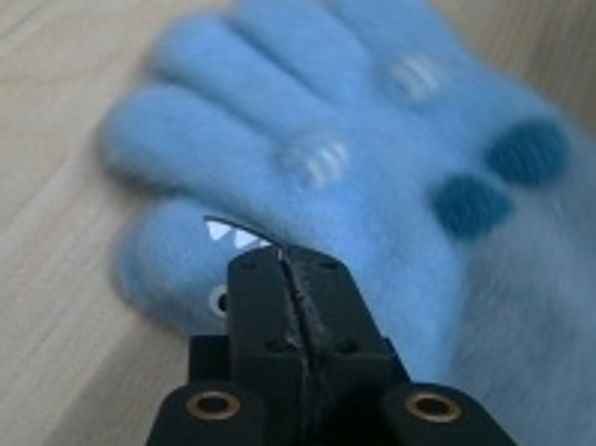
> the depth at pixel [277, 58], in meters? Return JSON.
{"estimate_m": 0.133}
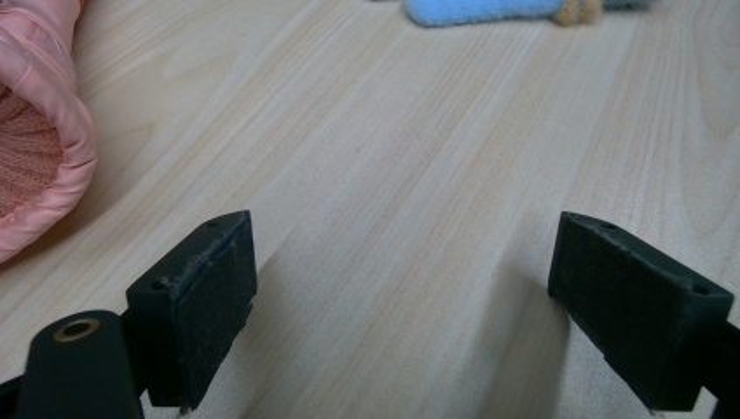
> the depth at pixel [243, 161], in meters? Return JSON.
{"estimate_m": 0.123}
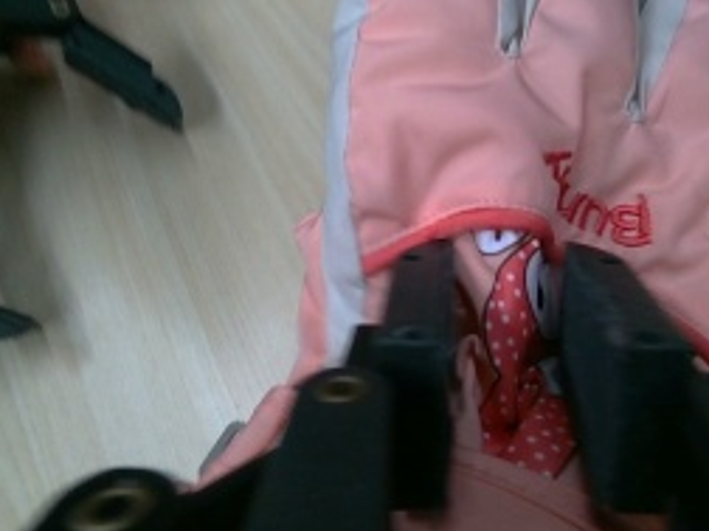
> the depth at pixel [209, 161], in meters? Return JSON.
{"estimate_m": 0.221}
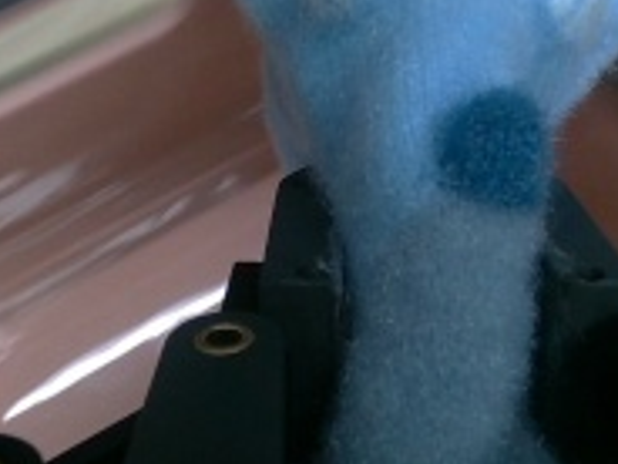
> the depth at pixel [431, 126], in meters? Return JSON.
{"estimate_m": 0.082}
